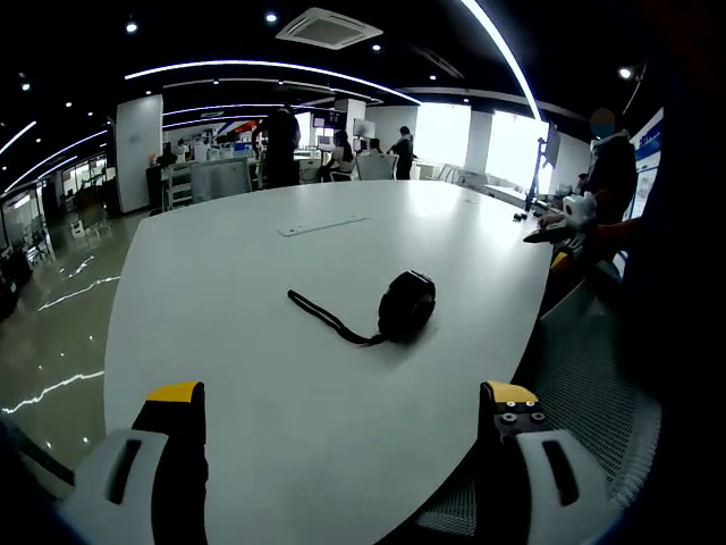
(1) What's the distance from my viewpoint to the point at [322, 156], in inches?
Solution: Estimated at 140 inches.
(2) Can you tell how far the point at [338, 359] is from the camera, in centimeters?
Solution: 29 centimeters or so.
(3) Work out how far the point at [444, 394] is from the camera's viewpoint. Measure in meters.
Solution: The camera is 0.25 meters from the point at [444, 394].
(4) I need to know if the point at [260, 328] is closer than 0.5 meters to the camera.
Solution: Yes.
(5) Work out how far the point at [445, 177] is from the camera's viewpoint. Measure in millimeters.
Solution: I'd say 5151 millimeters.
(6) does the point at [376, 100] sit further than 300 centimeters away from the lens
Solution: Yes.
